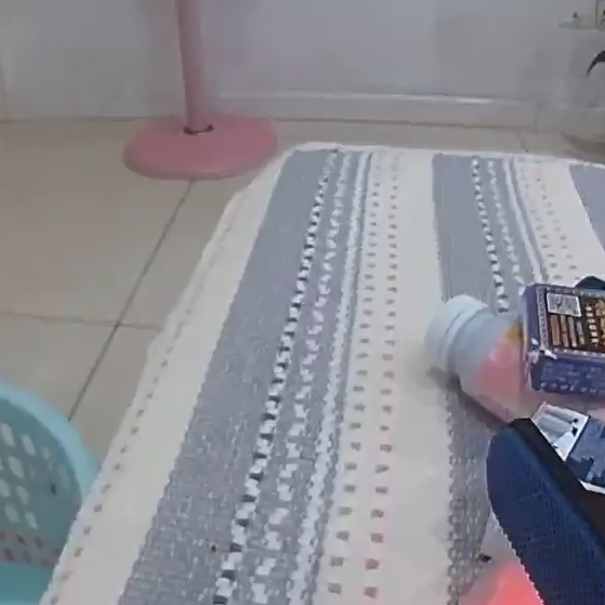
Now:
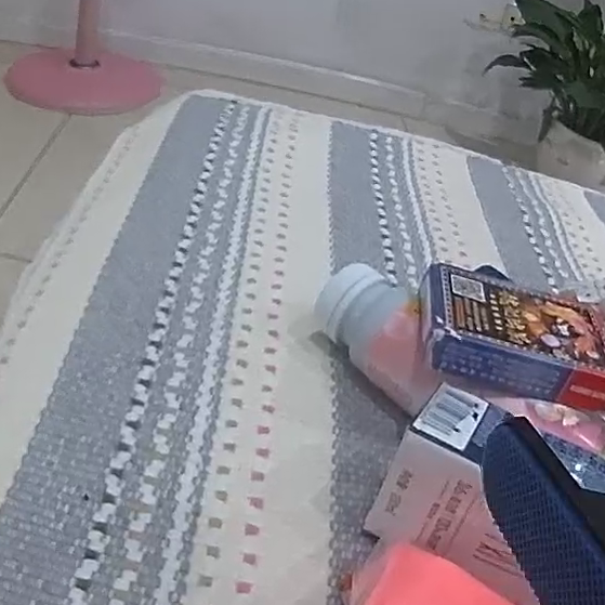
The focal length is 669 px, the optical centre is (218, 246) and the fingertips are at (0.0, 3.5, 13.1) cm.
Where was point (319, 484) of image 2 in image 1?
[437, 514]
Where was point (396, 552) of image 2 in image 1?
[506, 572]
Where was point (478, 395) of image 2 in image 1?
[579, 410]
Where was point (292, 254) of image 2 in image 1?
[403, 294]
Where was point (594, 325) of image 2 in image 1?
out of view
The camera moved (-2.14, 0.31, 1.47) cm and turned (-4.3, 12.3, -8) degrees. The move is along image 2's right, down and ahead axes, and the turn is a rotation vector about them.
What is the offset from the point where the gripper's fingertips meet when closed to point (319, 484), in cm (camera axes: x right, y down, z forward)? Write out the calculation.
In image 1: (437, 514)
Lens distortion: too large to triangulate
Estimated depth ≈ 26.1 cm
Right of the camera ≈ 4.1 cm
Down from the camera ≈ 9.8 cm
From the fingertips = (right, down, depth) - fingertips = (4.1, 9.8, 26.1) - (0.0, 3.5, 13.1) = (4.1, 6.3, 13.0) cm
Between the fingers? no
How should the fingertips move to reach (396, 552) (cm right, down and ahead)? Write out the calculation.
In image 1: (506, 572)
Lens distortion: too large to triangulate
Estimated depth ≈ 20.8 cm
Right of the camera ≈ 6.1 cm
Down from the camera ≈ 10.6 cm
From the fingertips = (right, down, depth) - fingertips = (6.1, 10.6, 20.8) - (0.0, 3.5, 13.1) = (6.1, 7.1, 7.7) cm
Between the fingers? no
